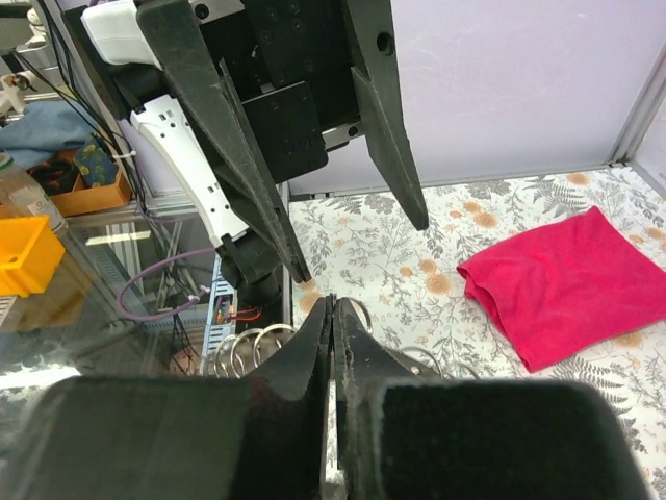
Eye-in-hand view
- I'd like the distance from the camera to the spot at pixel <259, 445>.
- Roughly 1.3 inches.
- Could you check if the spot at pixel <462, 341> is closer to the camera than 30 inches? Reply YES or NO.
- YES.
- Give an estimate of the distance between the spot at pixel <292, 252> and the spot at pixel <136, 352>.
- Roughly 20.9 inches.
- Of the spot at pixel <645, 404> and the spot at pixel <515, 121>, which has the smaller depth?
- The spot at pixel <645, 404>.
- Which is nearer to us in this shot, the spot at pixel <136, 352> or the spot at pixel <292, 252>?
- The spot at pixel <292, 252>.
